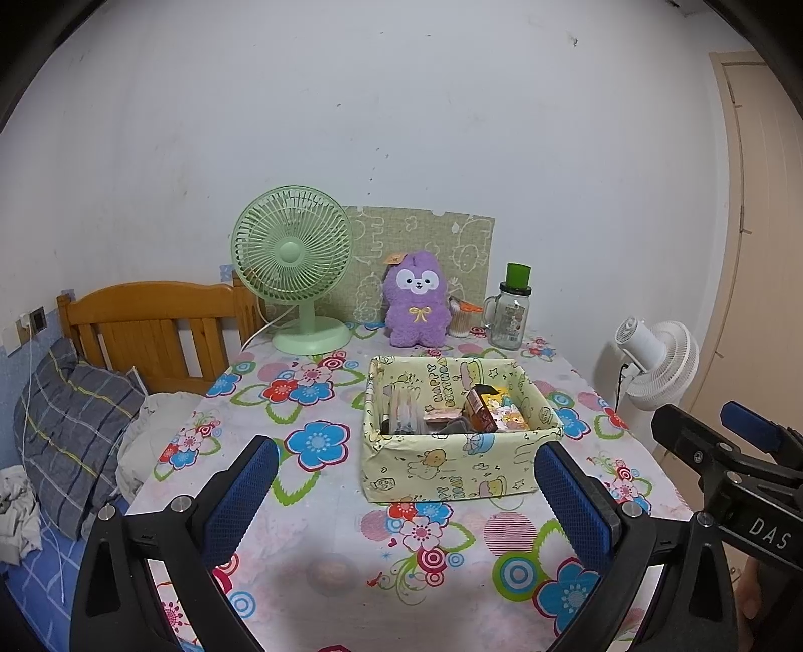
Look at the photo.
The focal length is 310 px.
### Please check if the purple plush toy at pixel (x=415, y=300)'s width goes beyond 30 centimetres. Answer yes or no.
No.

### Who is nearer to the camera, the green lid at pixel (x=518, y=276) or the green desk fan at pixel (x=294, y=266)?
The green desk fan is closer to the camera.

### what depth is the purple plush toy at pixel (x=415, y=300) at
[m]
I'd say 0.63 metres.

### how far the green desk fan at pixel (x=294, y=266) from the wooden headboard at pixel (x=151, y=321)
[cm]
About 60 centimetres apart.

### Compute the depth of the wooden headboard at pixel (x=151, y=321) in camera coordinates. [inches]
Depth: 27 inches.

